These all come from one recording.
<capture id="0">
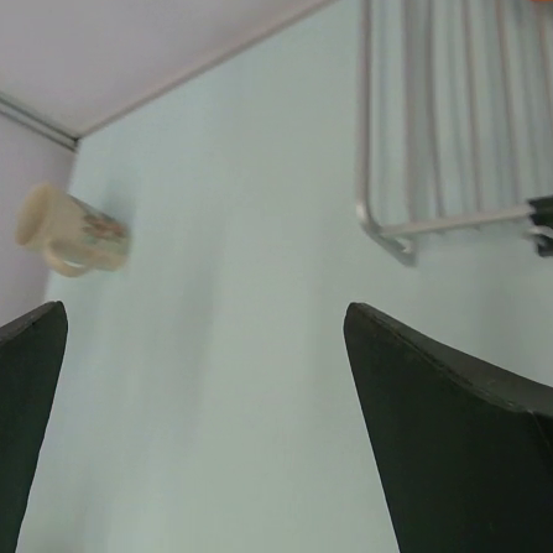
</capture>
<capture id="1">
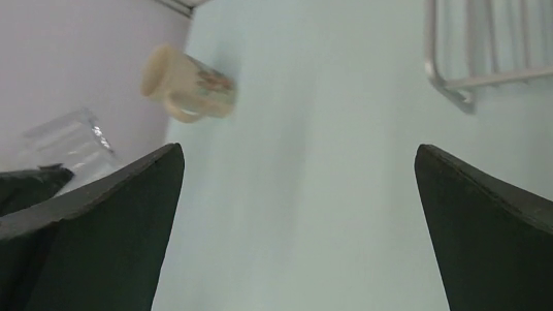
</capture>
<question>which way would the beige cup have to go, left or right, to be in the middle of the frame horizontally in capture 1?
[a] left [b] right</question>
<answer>b</answer>
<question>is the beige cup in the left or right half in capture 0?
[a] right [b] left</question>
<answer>b</answer>
